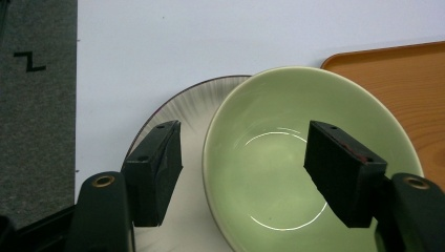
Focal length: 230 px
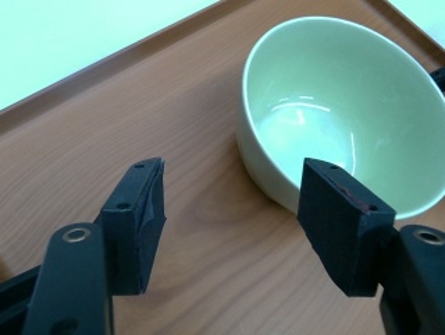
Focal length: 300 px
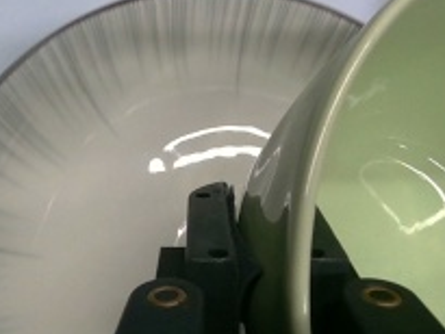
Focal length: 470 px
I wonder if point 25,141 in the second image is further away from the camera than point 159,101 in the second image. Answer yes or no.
no
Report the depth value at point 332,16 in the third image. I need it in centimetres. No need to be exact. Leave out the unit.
16
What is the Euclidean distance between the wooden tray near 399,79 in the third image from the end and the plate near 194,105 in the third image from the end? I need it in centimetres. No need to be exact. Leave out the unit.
22
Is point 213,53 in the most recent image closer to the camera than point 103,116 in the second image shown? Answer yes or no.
yes
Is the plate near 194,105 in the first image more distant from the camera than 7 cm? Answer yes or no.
yes
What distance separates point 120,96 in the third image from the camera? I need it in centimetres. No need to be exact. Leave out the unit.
15
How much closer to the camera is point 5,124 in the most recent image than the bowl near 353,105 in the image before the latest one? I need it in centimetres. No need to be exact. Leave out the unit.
9
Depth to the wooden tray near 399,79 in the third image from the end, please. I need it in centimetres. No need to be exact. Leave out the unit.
24
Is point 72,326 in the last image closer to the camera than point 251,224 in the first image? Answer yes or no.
yes
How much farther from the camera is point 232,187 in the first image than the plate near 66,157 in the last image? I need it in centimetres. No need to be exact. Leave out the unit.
3
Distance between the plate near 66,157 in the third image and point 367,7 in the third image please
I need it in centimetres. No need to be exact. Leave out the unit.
14
